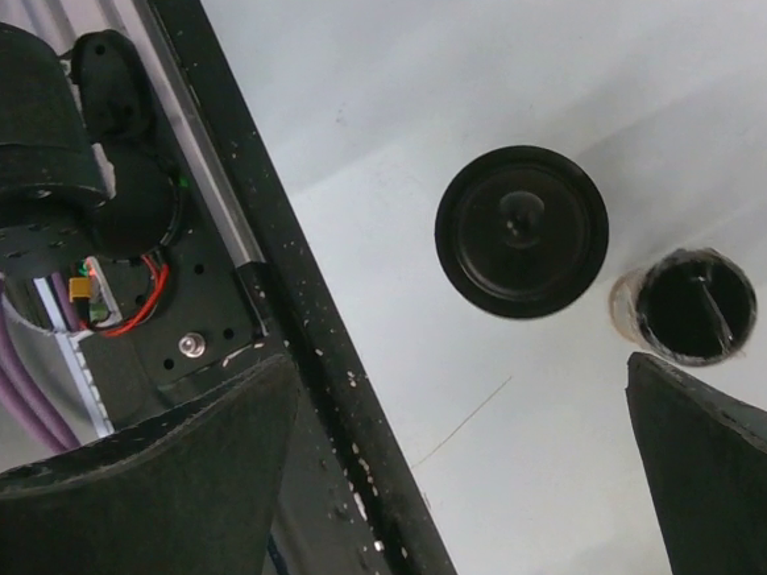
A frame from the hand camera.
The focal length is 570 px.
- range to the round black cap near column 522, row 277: 19.6 centimeters
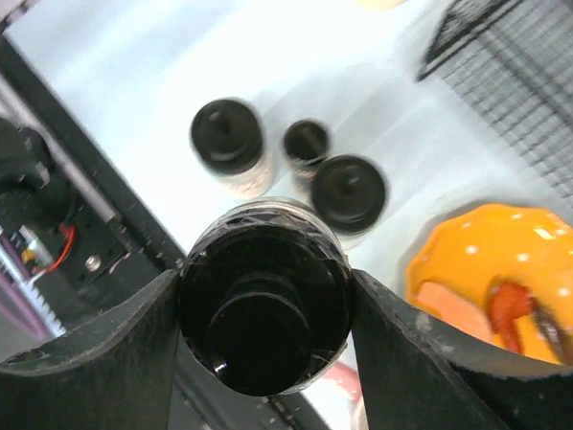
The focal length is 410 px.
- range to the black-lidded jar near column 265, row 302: 11.2 centimeters
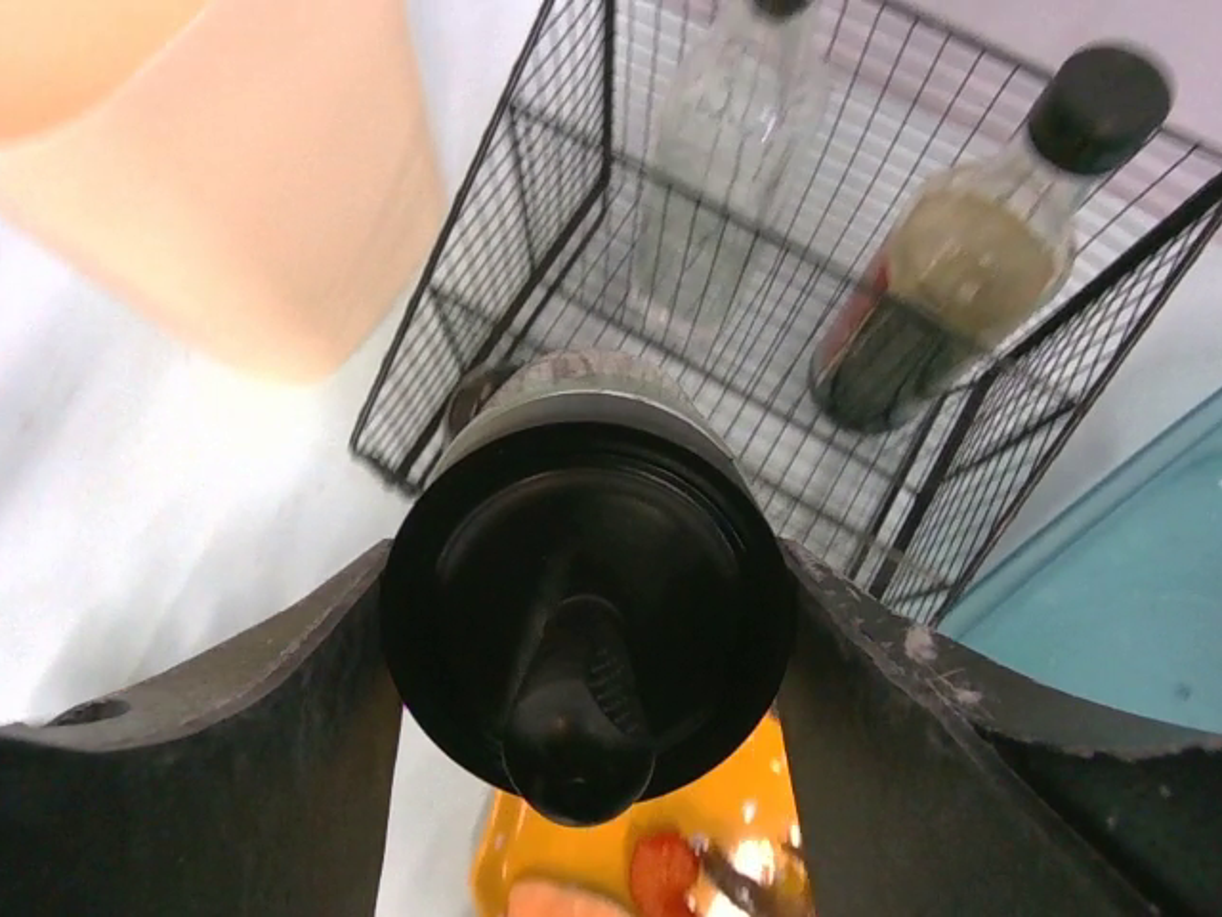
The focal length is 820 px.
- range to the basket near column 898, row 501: 47.2 centimeters
